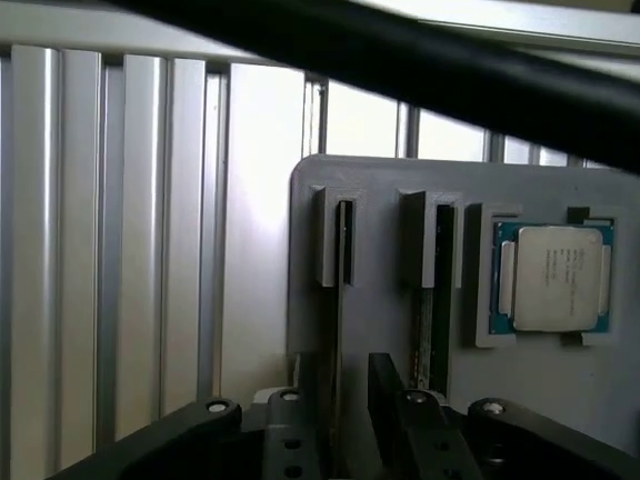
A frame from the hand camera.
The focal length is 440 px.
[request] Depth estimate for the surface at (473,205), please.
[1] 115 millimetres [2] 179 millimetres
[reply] 2
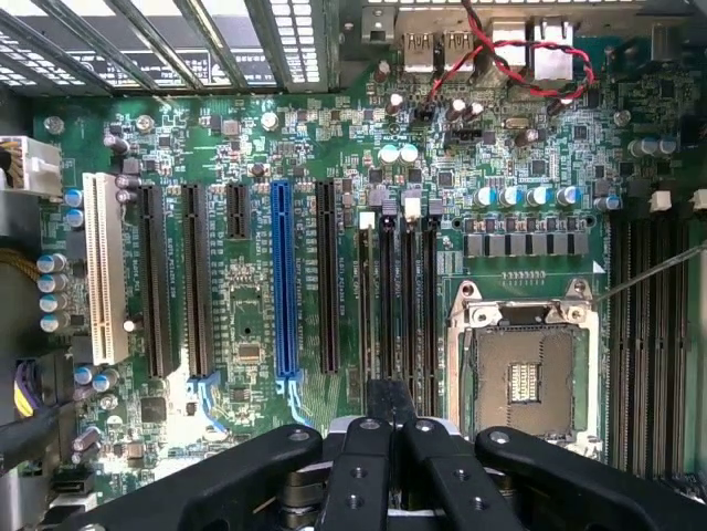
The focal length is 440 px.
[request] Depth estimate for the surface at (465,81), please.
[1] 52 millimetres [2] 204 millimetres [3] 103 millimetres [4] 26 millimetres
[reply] 2
